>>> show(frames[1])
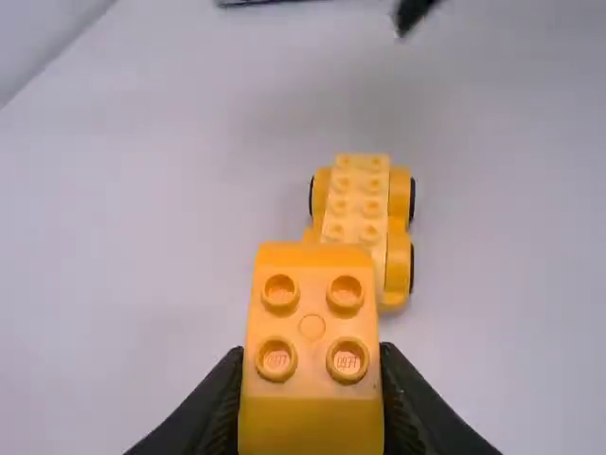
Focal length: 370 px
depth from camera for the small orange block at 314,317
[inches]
~3.6 inches

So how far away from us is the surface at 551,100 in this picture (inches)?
~11.1 inches

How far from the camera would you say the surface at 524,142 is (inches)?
~10.2 inches

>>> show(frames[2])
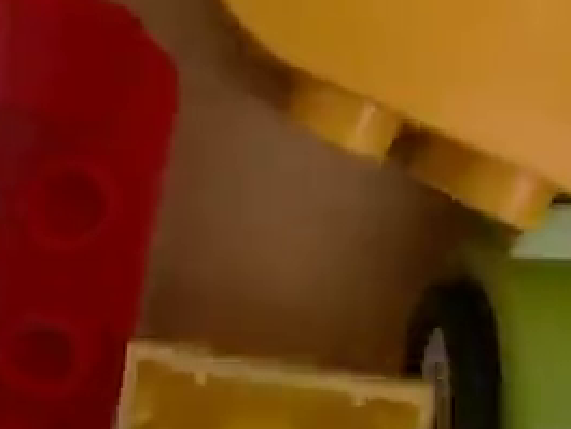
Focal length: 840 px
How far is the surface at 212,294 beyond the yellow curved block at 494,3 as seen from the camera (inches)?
~1.4 inches

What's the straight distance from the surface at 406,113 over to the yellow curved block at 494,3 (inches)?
~0.5 inches

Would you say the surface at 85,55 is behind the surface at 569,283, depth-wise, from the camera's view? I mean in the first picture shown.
yes

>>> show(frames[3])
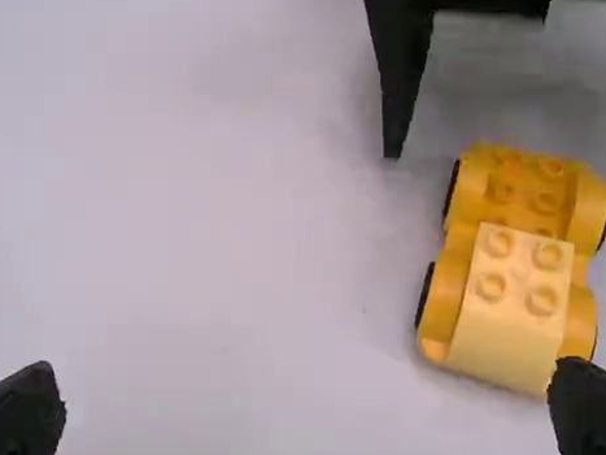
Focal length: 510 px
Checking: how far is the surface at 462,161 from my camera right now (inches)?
~8.1 inches

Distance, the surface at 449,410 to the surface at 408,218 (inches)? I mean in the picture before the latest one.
~1.2 inches

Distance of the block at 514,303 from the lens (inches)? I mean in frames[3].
~6.5 inches

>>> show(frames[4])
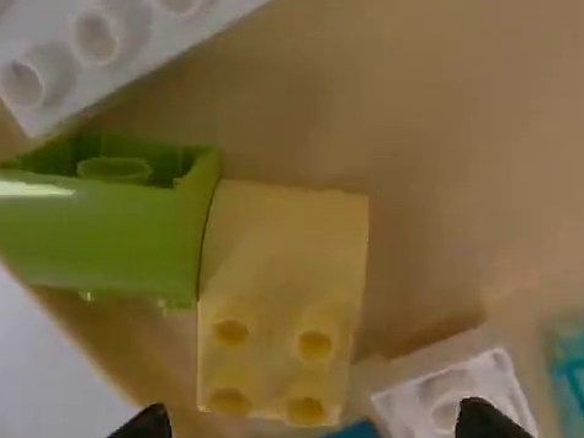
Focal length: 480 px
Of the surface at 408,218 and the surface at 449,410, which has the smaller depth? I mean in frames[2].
the surface at 449,410

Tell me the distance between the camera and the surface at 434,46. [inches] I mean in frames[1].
~13.9 inches

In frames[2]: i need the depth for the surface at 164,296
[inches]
~4.4 inches

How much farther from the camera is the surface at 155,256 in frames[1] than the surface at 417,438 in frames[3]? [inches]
1.9 inches

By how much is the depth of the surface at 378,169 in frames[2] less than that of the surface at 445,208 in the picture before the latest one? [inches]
4.3 inches

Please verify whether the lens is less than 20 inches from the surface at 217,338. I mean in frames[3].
yes

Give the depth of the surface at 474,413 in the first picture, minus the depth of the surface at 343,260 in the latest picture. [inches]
2.6 inches

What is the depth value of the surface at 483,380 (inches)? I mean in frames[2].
~3.4 inches

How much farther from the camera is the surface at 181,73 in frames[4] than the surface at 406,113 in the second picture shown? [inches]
0.9 inches

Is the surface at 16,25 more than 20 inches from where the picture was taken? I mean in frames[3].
no

